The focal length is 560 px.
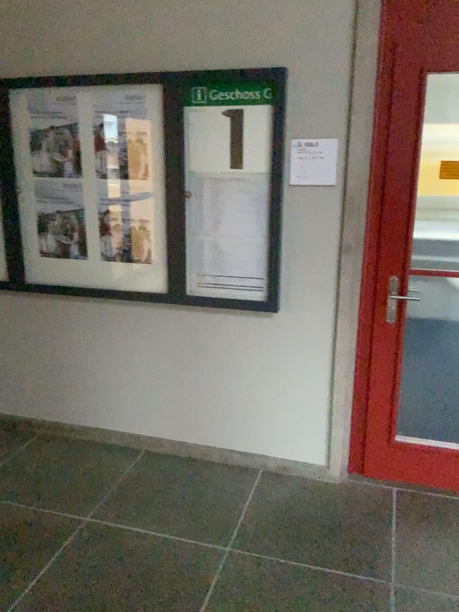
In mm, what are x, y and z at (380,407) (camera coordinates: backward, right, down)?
(-2830, 754, 506)

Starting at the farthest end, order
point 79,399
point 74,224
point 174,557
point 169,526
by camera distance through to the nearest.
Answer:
point 79,399
point 74,224
point 169,526
point 174,557

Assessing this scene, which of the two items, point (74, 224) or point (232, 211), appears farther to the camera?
point (74, 224)

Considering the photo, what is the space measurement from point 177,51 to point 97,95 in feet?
1.52

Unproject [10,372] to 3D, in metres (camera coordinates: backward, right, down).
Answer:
(-3.40, -1.32, 0.40)

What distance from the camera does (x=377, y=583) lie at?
7.32 feet

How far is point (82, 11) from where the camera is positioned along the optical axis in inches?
106

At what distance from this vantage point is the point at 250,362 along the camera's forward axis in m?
2.93

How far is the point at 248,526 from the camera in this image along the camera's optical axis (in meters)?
2.56

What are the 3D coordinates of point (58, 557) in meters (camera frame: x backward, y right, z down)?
(-2.34, -0.71, 1.04)

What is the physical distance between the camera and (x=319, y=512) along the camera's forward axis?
266 centimetres

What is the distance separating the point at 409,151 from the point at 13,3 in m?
2.09

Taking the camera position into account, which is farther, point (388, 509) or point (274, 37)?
point (388, 509)

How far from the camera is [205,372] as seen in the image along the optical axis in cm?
302

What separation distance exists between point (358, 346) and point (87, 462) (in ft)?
5.14

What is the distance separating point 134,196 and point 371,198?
1.18 metres

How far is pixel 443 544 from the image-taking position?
2.45 meters

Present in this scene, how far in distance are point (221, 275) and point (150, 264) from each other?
15.4 inches

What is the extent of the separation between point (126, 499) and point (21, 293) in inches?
52.3

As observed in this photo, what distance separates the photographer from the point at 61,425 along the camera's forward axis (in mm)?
3373

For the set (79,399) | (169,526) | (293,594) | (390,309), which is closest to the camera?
(293,594)

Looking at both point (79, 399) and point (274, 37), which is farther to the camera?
point (79, 399)

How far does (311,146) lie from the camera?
257 cm
